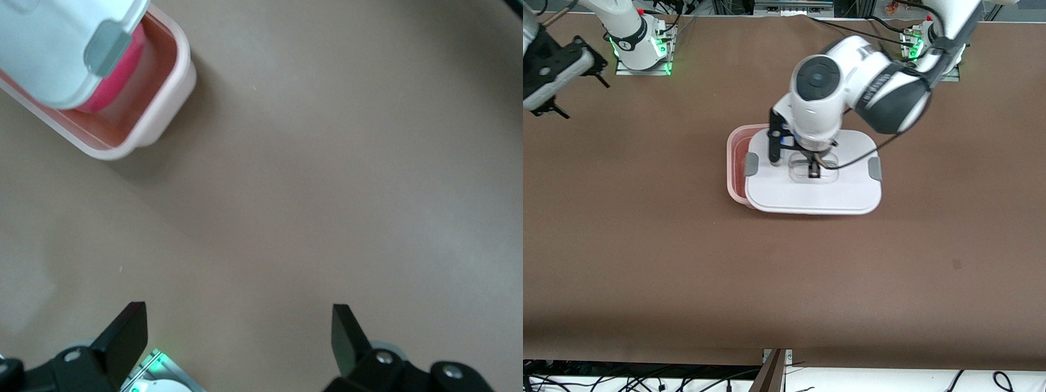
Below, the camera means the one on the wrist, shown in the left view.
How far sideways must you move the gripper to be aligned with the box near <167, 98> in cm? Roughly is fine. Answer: About 13 centimeters left.
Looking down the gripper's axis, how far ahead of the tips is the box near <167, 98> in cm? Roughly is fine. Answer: Approx. 32 centimeters.
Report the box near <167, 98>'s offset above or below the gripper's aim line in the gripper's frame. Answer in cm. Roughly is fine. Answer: 17 centimeters up in the tool frame.
